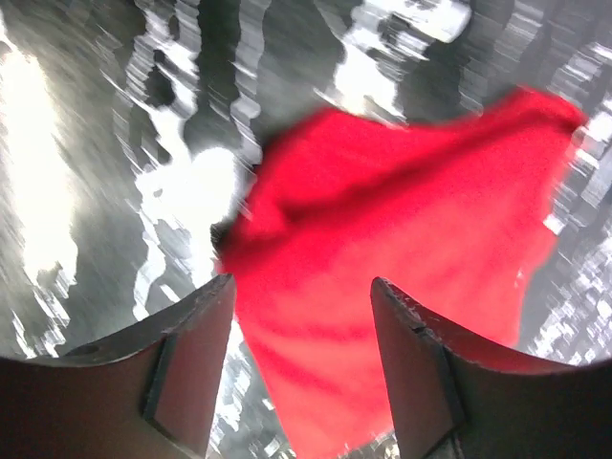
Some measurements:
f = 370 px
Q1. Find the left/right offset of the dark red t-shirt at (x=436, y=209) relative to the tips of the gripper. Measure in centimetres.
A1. right 8.1

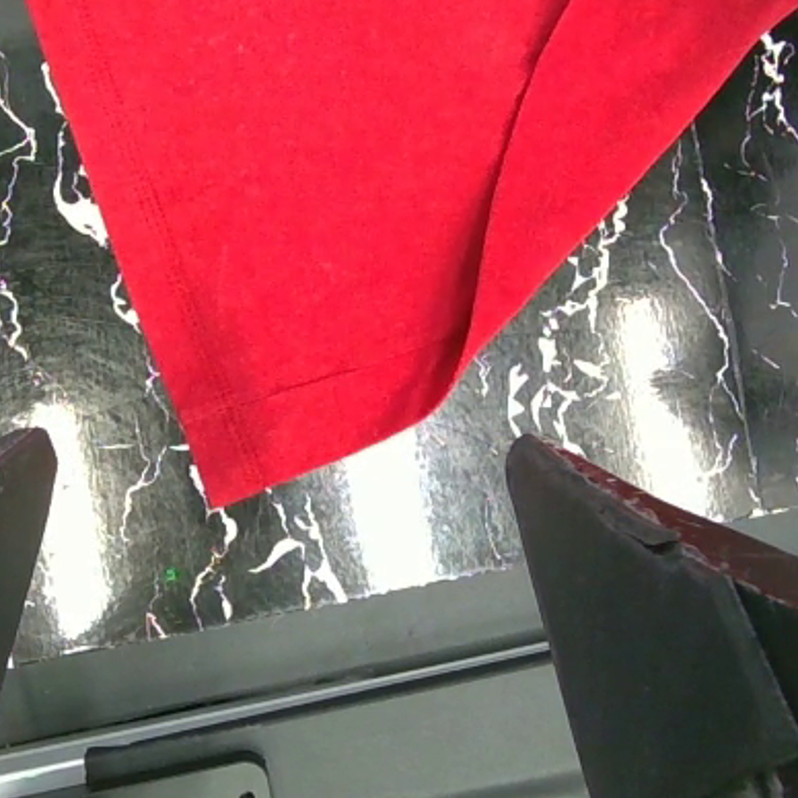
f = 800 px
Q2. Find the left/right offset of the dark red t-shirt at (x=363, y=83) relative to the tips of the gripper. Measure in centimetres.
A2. right 3.1

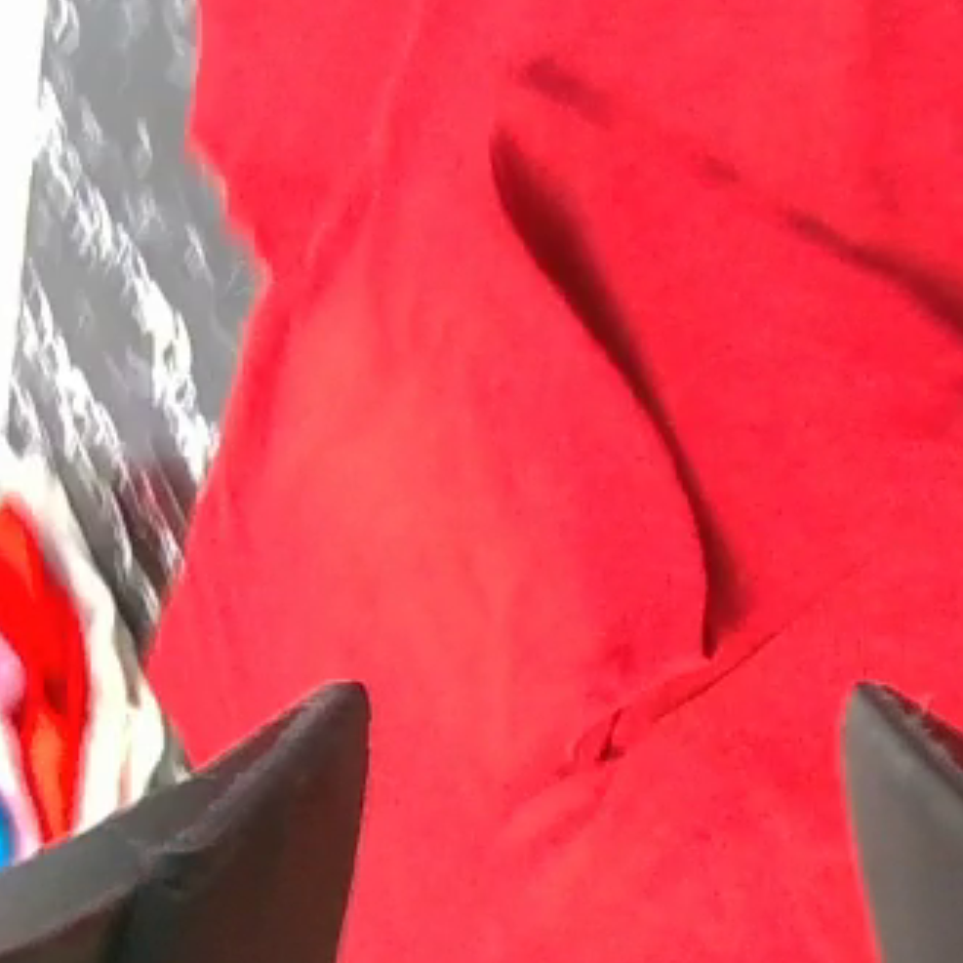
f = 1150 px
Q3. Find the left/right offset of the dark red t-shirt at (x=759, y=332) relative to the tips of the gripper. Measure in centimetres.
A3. right 3.8

